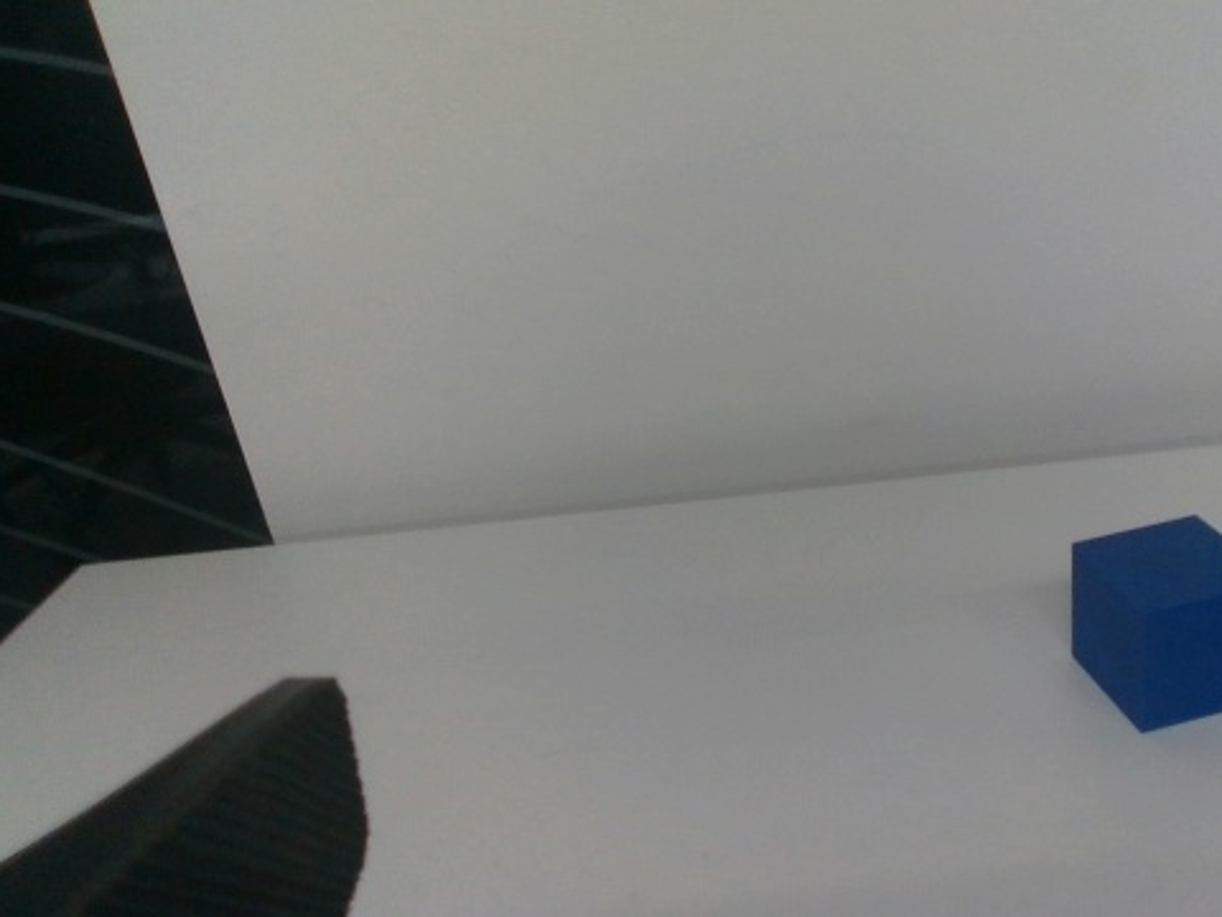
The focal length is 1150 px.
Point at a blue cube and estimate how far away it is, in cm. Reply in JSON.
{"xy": [1177, 597], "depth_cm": 38.8}
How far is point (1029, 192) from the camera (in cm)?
58.7
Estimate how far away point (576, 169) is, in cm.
57.0
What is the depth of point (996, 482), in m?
0.589
